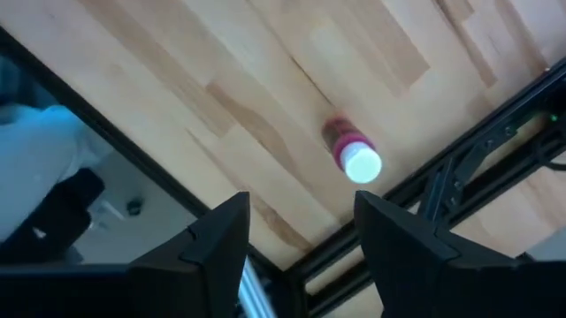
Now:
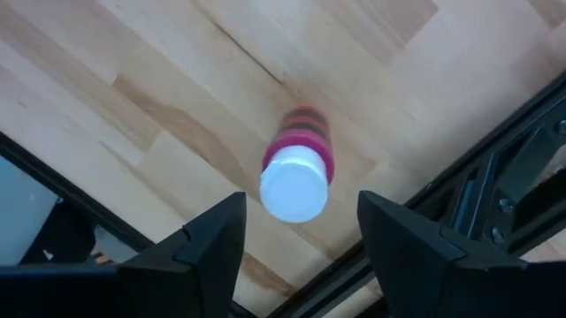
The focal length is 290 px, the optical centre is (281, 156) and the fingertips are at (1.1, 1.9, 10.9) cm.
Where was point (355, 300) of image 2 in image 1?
[349, 259]
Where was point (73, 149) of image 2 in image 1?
[160, 131]
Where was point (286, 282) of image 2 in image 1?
[306, 240]
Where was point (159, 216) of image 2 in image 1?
[216, 185]
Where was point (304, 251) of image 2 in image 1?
[321, 216]
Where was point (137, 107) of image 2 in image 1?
[220, 105]
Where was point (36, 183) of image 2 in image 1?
[117, 154]
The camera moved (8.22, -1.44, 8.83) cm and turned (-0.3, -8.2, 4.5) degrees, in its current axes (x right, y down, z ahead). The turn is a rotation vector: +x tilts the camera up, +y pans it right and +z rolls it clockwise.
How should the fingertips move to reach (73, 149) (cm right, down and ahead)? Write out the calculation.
In image 1: (160, 131)
Lens distortion: small
With the camera's turn undone = (160, 131) rotated by (0.3, 8.2, -4.5) degrees = (205, 138)
Shift in x = 205 − 73 = 132 px
Pixels from centre = 205 − 281 = -76 px
Depth = (focal length × move right − pixels from centre × move ahead) / shift = (290 × 8.22 − (-76) × 8.83) / 132 = (2383.8 − (-671.08)) / 132 = 3054.88 / 132 = 23.1 cm
Right of the camera ≈ -16.8 cm
Down from the camera ≈ -0.5 cm
Offset = (right, down, depth) − fingertips = (-16.8, -0.5, 23.1) − (1.1, 1.9, 10.9) = (-17.9, -2.4, 12.2) cm
Between the fingers? no
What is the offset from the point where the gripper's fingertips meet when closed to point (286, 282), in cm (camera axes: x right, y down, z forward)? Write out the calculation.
In image 1: (306, 240)
Lens distortion: small
With the camera's turn undone = (306, 240) rotated by (0.3, 8.2, -4.5) degrees = (355, 236)
Shift in x = 355 − 286 = 69 px
Pixels from centre = 355 − 281 = 74 px
Depth = (focal length × move right − pixels from centre × move ahead) / shift = (290 × 8.22 − 74 × 8.83) / 69 = (2383.8 − 653.42) / 69 = 1730.38 / 69 = 25.1 cm
Right of the camera = (x − centre x) × depth / focal length = (286 − 281) × 25.1 / 290 = 0.4 cm
Down from the camera = (y − centre y) × depth / focal length = (282 − 156) × 25.1 / 290 = 10.9 cm
Offset = (right, down, depth) − fingertips = (0.4, 10.9, 25.1) − (1.1, 1.9, 10.9) = (-0.7, 9.0, 14.2) cm
Between the fingers? no
